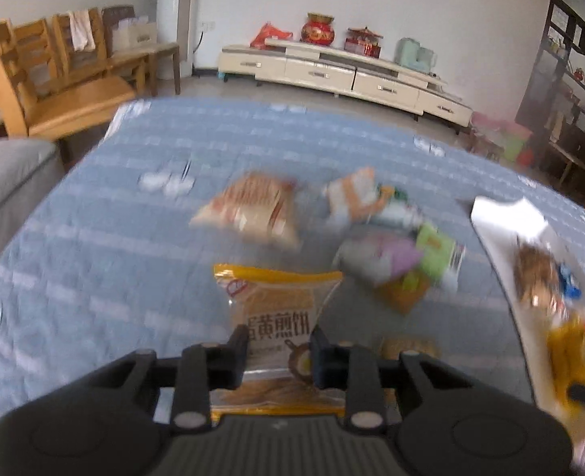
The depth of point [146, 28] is 4.9 feet.
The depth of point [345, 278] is 0.8 feet.
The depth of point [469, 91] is 7.1 feet.
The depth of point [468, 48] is 6.3 feet.
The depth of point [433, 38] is 6.4 feet.
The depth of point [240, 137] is 1.3 feet.
